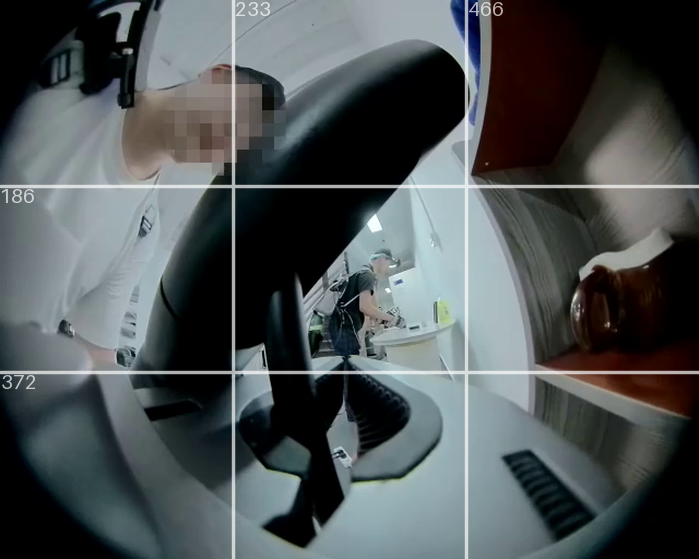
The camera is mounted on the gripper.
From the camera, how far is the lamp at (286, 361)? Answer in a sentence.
The lamp at (286, 361) sits 0.060m from the camera.

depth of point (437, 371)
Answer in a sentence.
Relative to the camera, point (437, 371) sits at a depth of 0.724m.

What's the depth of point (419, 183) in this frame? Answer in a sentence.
The z-distance from the camera to point (419, 183) is 1.167m.

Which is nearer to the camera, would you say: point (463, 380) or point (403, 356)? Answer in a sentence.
Of point (463, 380) and point (403, 356), the lower depth value goes to point (403, 356).

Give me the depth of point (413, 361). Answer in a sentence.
Point (413, 361) sits 0.733m from the camera.

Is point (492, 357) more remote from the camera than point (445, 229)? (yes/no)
No

